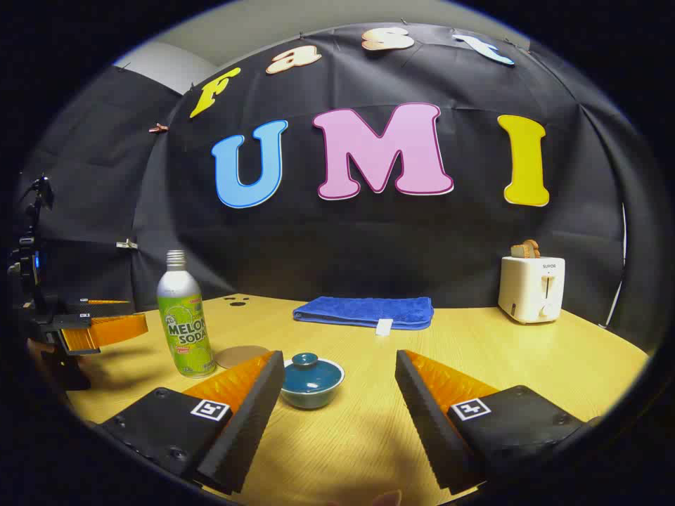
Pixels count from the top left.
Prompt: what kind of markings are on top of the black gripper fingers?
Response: they have square black and white tags that look like printed codes.

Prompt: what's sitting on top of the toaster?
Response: something brown that looks like bread is sticking out of the top of the toaster.

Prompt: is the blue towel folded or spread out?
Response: folded

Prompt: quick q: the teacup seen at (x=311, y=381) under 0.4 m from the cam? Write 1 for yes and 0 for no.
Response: 1

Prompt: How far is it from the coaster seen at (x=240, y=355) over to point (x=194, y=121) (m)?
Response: roughly 1.106 m

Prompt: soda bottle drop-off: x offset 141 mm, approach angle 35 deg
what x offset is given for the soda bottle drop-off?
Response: 141 mm

